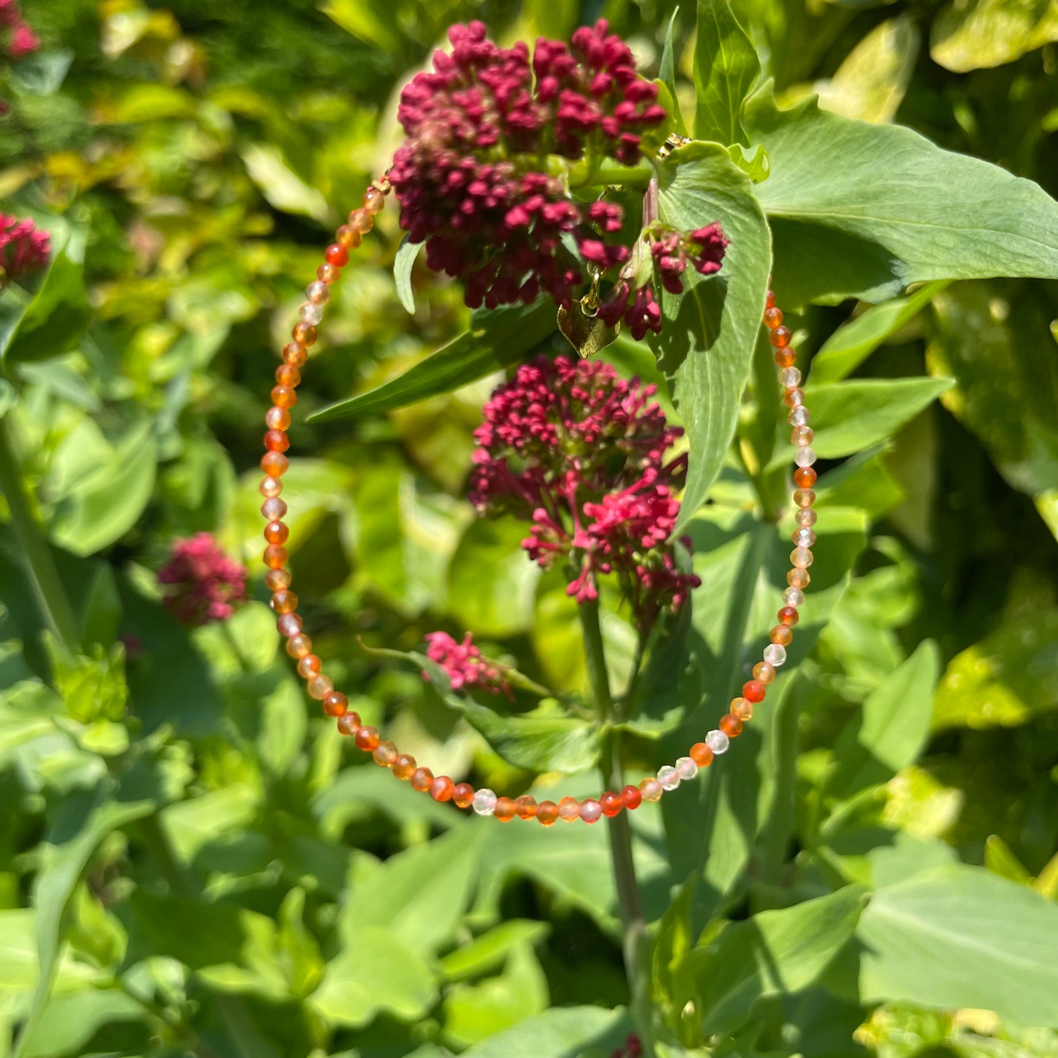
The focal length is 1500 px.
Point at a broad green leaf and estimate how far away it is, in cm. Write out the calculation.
Position in the image: (711, 308)
Endpoints: (679, 530), (717, 146)
Size in pixels = √((717 − 679)² + (530 − 146)²) = 386 px
Actual size ≈ 6.8 cm
Depth = focal length × actual size / size in pixels = 1500 × 6.8 / 386 = 26.4 cm
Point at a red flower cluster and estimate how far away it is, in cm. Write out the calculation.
Position in the image: (506, 154)
Endpoints: (468, 304), (601, 20)
Size in pixels = √((601 − 468)² + (304 − 20)²) = 314 px
Actual size ≈ 5.3 cm
Depth = focal length × actual size / size in pixels = 1500 × 5.3 / 314 = 25.3 cm
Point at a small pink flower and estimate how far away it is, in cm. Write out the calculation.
Position in the image: (202, 581)
Endpoints: (183, 539), (219, 620)
Size in pixels = √((219 − 183)² + (620 − 539)²) = 89 px
Actual size ≈ 2.8 cm
Depth = focal length × actual size / size in pixels = 1500 × 2.8 / 89 = 47.2 cm
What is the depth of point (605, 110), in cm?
26.1
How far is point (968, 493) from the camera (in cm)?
55.6
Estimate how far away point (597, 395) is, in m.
0.304
